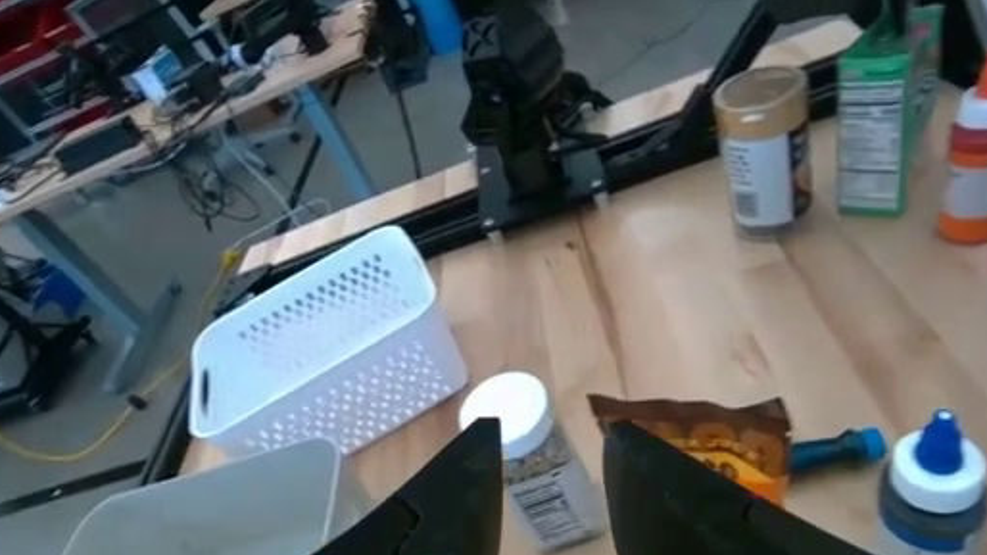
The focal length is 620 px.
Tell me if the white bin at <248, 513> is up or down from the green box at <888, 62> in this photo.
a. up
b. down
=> b. down
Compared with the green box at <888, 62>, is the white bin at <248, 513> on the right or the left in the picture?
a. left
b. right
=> a. left
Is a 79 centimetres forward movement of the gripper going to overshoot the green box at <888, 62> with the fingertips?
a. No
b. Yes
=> b. Yes
